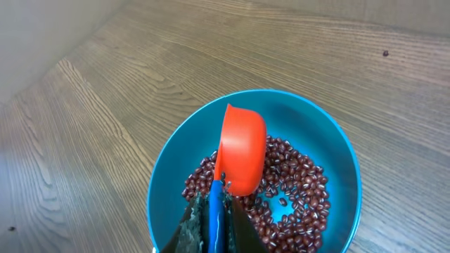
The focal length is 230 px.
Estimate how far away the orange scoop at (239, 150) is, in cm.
14.7
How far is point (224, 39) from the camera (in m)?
0.462
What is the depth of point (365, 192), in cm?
23.0
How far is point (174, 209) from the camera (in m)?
0.214
